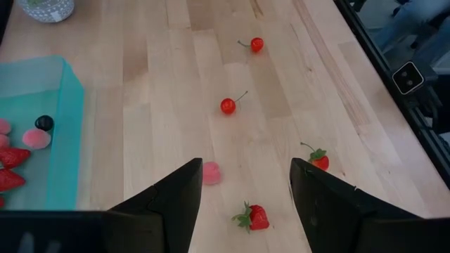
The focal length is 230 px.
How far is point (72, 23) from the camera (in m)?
0.482
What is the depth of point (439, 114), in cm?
35.9
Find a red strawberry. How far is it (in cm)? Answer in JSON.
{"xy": [15, 155], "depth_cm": 33.3}
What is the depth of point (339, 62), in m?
0.438
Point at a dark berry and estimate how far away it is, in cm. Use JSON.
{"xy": [44, 123], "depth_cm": 36.2}
